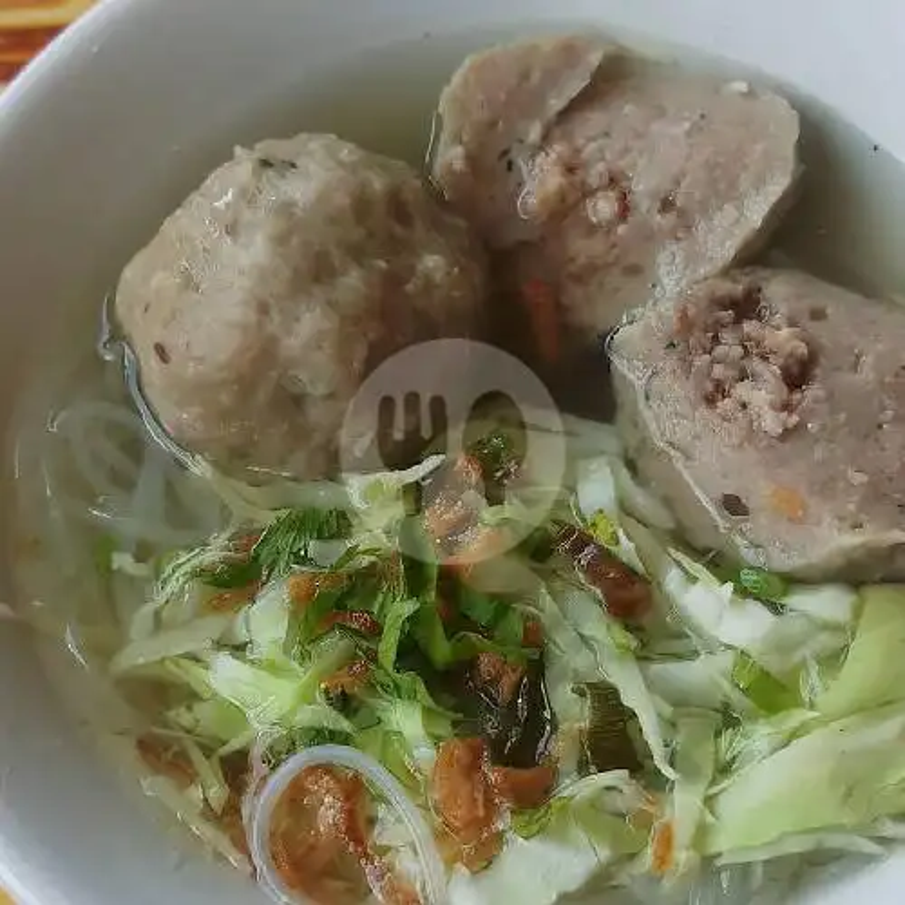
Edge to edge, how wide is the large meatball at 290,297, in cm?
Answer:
5.0 centimeters
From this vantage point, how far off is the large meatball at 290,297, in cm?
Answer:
28.2 centimeters
